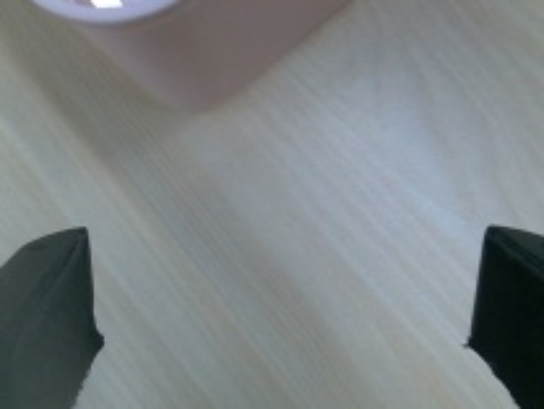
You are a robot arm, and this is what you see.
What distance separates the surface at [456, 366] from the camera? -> 23.5 centimetres
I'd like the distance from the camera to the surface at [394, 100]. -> 23.5 centimetres
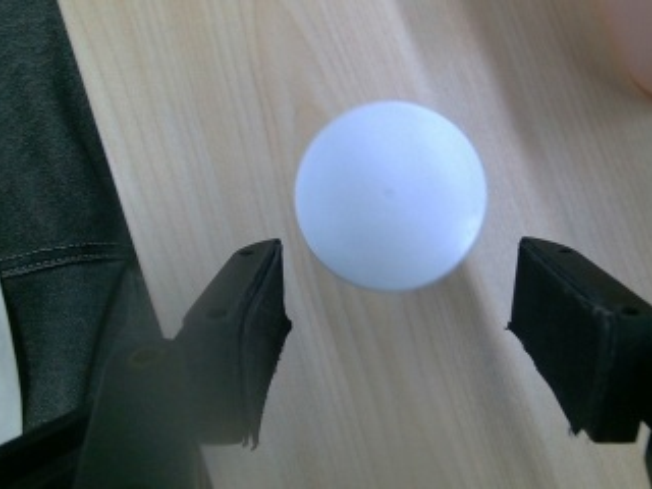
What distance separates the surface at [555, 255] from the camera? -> 8.6 centimetres
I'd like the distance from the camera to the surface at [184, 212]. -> 15.7 centimetres
